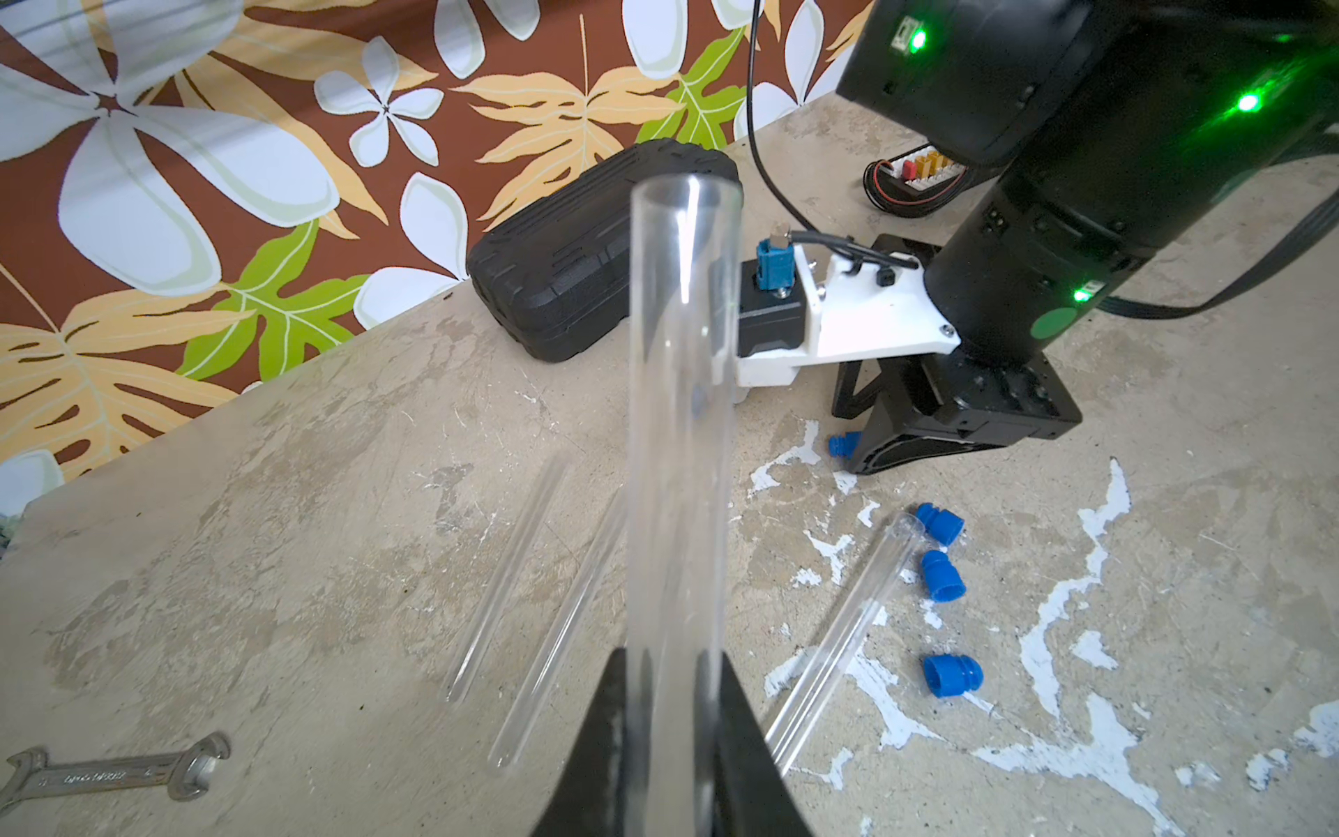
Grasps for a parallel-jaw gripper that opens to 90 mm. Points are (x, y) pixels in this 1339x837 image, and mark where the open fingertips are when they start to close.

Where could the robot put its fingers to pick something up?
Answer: [[936, 633], [969, 725]]

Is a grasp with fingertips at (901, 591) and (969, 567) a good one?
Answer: Yes

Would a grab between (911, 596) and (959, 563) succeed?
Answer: Yes

